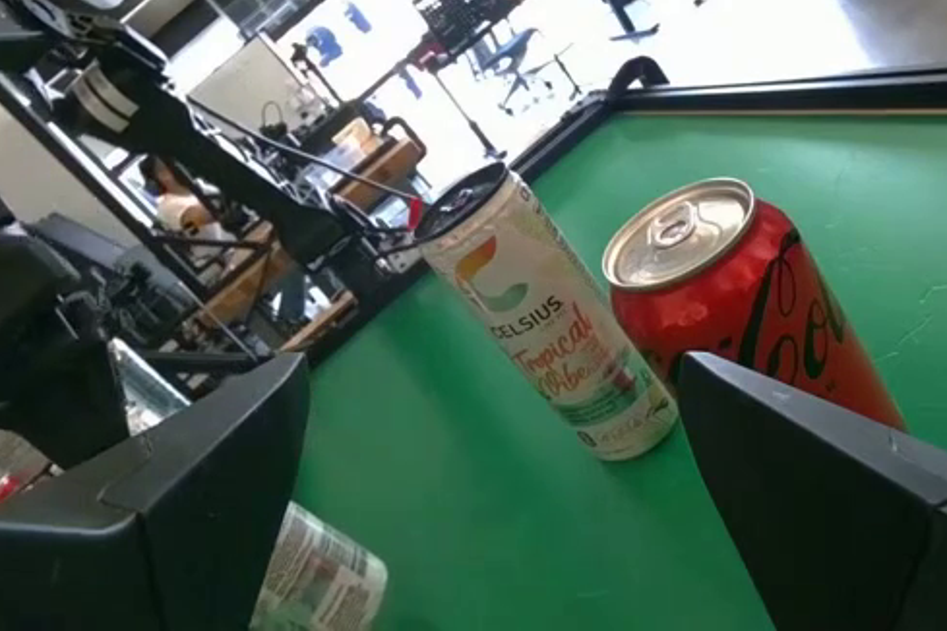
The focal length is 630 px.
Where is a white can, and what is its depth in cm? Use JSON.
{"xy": [541, 312], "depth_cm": 28.5}
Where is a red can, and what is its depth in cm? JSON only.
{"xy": [744, 312], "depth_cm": 18.9}
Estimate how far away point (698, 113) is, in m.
0.62
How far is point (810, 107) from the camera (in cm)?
48.0
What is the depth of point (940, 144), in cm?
35.9
